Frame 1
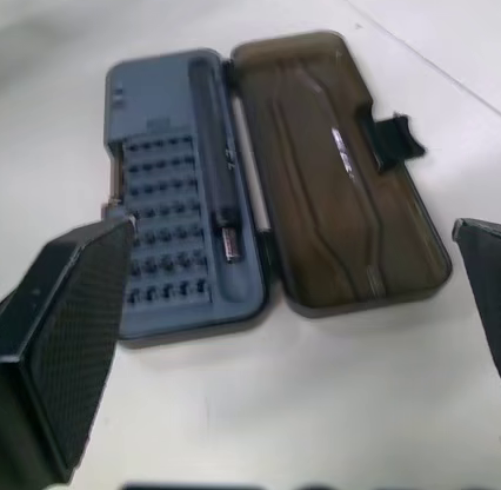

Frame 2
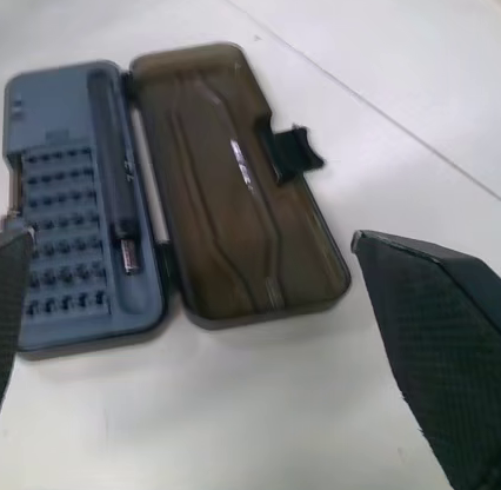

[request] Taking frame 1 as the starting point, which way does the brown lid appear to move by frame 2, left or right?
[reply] left
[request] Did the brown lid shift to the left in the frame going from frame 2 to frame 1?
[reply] no
